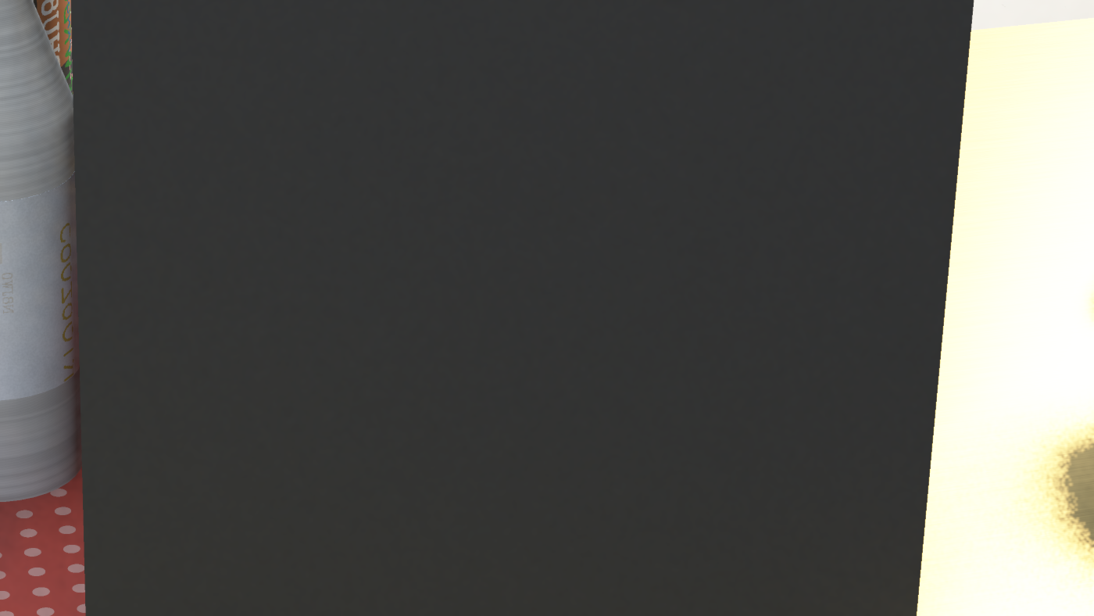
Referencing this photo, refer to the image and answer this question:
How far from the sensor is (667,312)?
3.745 ft

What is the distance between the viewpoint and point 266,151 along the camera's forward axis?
43.79 inches

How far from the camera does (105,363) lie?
1142mm

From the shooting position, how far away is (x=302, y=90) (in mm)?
1104

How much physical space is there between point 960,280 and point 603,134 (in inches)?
15.03

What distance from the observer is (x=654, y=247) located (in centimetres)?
113.1

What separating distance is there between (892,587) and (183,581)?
0.758 ft

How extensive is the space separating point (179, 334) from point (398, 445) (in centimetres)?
7.9

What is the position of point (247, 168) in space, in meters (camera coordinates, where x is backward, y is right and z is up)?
(-1.115, -0.092, 0.043)

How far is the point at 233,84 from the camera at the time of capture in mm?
1102

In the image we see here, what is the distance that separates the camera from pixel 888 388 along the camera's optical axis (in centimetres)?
115.6

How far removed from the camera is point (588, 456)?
116.3cm

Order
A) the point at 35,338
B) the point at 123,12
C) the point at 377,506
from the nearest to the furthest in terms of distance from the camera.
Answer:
the point at 123,12 < the point at 377,506 < the point at 35,338

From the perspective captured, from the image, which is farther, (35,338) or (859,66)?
(35,338)

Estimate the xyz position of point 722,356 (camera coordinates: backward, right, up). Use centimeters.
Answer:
(-114.9, 5.5, -1.5)

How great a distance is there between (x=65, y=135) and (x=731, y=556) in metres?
0.267

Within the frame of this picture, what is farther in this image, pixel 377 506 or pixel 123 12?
pixel 377 506

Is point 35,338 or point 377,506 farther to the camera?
point 35,338

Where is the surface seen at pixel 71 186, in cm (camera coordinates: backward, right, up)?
(-124.1, -16.2, 4.1)

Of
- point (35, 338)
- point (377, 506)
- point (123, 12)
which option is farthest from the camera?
point (35, 338)

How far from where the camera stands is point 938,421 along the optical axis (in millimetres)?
1352

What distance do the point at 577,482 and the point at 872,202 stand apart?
0.438ft

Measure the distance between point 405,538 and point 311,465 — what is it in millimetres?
40
